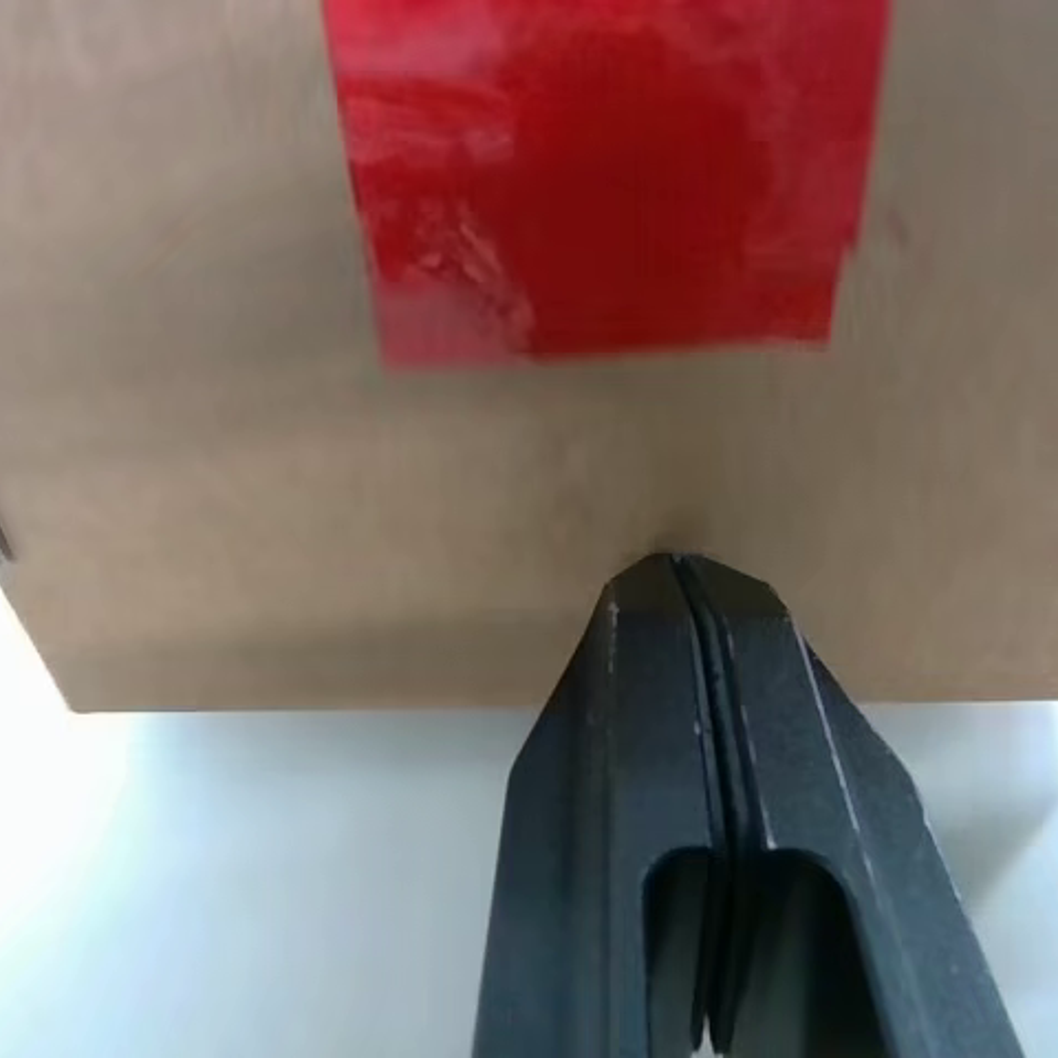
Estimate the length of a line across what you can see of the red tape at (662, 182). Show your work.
Actual size ≈ 4.1 cm
Edges: (351, 182), (865, 182)
Apparent size = 865 − 351 = 514 px
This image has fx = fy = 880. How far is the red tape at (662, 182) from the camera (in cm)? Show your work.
Distance = focal length × actual size ÷ apparent size = 880 × 4.1 ÷ 514 = 7.0 cm
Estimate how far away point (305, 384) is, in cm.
7.9
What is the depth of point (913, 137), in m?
0.068
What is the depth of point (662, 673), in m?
0.068
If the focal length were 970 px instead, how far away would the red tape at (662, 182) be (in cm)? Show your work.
Distance = focal length × actual size ÷ apparent size = 970 × 4.1 ÷ 514 = 7.7 cm
